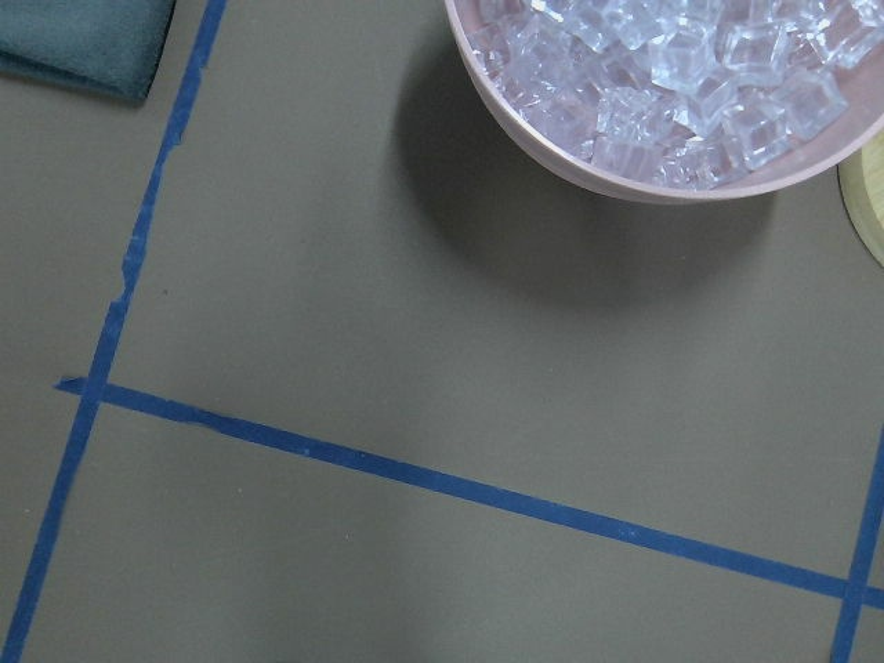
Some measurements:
Operator: Give me the width of the ice located at (811,100), please.
Robot: Maybe 25 millimeters.
Operator: Could you tell me how far apart the ice located at (811,100) and the bowl located at (861,86) really are?
Robot: I'd say 19 millimeters.
